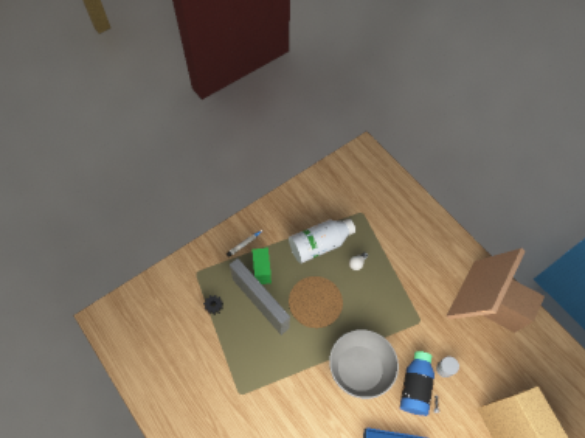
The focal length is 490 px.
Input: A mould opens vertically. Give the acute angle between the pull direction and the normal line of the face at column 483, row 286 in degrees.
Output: 68°.
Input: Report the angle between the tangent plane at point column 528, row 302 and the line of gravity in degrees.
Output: 90°.
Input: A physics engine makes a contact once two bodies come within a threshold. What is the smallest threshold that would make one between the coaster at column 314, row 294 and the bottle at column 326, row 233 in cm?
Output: 2.9 cm.
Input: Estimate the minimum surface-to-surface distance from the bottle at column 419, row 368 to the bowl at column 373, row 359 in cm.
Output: 2.0 cm.
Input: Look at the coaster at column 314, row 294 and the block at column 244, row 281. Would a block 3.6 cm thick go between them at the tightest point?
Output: Nope.
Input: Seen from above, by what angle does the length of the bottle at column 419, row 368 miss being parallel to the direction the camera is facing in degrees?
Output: 12°.
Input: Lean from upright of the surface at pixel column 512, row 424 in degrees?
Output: 0°.
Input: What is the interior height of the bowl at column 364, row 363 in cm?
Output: 4.1 cm.
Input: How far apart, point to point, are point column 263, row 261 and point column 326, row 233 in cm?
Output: 13.1 cm.
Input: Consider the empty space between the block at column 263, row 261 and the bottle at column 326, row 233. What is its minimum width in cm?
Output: 4.8 cm.
